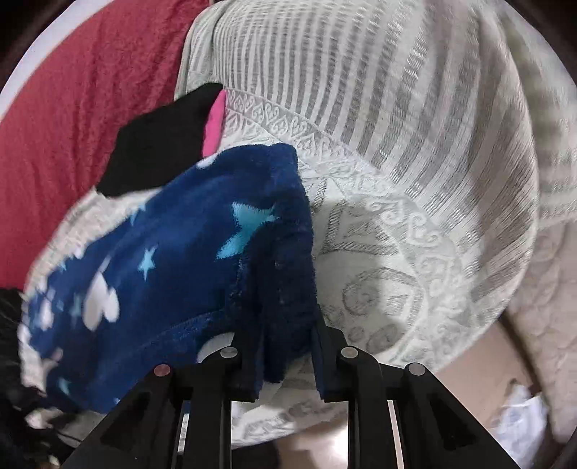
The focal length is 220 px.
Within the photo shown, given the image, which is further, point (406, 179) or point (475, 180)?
point (406, 179)

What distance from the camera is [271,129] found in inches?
12.27

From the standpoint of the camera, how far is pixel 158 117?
35.7cm

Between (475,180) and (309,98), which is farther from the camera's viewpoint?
(309,98)

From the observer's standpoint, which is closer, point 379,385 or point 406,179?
point 379,385

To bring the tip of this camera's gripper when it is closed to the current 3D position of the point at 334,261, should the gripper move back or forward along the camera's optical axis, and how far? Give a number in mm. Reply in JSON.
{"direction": "forward", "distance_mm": 65}

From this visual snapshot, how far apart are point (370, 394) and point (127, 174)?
0.49 meters

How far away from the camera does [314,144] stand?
265 mm

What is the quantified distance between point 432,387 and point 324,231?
16.7 centimetres

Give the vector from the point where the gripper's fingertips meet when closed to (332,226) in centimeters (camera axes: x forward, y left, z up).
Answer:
(8.1, -3.9, 6.0)

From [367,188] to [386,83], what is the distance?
4.56 inches

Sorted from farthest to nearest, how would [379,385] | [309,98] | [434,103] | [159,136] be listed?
[159,136], [309,98], [434,103], [379,385]

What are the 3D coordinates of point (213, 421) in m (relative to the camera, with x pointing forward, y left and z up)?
(0.051, 0.024, -0.053)

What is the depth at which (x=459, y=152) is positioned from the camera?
139 mm

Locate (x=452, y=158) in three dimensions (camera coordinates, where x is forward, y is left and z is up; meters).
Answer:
(0.149, -0.147, 0.084)

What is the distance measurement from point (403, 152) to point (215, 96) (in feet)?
1.20

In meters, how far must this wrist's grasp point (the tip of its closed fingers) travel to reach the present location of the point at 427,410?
0.09

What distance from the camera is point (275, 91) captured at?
27.3 cm

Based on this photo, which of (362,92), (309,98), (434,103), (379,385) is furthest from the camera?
(309,98)

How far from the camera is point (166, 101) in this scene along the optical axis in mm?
398

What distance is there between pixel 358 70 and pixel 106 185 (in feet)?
1.60

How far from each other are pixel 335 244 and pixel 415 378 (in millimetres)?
145

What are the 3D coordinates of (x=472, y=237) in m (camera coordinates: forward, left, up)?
(0.157, -0.170, 0.013)

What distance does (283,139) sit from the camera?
0.30 m

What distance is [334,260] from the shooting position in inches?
7.65

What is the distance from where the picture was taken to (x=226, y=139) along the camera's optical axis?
329 millimetres

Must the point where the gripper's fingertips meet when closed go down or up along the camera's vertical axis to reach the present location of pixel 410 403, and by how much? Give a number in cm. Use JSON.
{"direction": "down", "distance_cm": 1.9}
